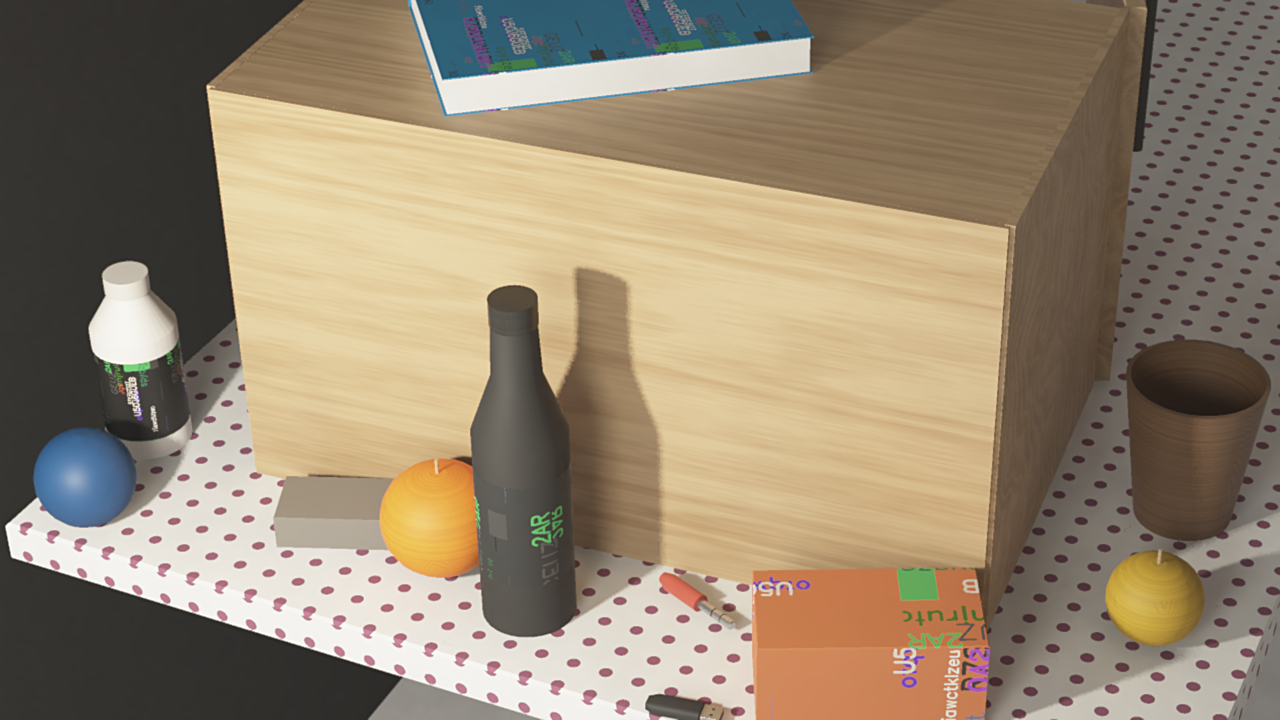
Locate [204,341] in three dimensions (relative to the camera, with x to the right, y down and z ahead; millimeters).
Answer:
(-388, -16, 2255)

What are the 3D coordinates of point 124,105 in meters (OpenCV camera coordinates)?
(-0.420, -0.207, 2.060)

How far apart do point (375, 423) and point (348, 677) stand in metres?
1.055

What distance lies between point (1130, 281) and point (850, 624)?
54.2 cm

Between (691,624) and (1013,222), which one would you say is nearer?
(1013,222)

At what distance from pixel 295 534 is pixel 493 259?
242mm

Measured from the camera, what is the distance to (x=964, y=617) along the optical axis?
4.871 feet

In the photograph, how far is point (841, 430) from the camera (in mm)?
1523

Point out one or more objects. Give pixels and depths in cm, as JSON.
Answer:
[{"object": "bottle", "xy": [139, 365], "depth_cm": 170.2}, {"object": "block", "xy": [330, 513], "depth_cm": 164.7}]

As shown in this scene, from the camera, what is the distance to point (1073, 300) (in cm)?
164.4

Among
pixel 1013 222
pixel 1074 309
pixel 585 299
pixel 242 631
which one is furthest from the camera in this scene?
pixel 242 631

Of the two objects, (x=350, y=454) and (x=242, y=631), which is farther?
(x=242, y=631)

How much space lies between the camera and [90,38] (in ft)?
6.554

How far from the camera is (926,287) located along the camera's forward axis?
144.7 cm

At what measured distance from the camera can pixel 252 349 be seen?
1.669 meters

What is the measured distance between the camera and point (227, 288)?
2.270 meters

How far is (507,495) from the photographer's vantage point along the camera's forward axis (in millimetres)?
1517

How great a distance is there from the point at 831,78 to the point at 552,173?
191 mm
